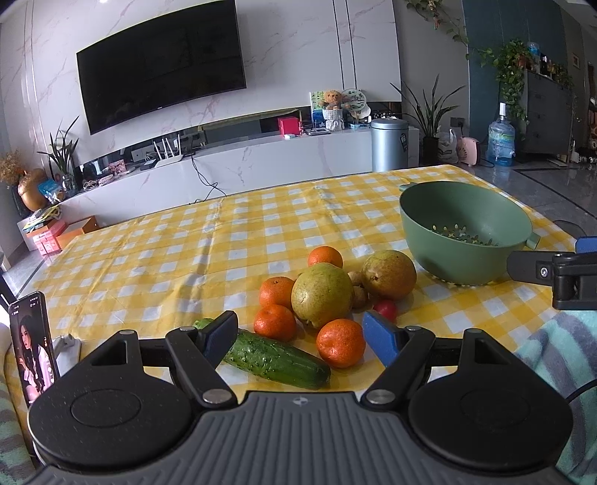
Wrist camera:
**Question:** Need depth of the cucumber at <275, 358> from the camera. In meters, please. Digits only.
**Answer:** 0.231

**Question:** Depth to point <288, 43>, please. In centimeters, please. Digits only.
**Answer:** 156.6

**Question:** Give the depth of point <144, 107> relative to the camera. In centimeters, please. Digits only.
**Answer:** 153.2

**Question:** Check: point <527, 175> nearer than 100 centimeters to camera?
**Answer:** no

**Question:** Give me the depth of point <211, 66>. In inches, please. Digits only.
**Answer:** 58.7

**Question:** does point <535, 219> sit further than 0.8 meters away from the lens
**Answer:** no

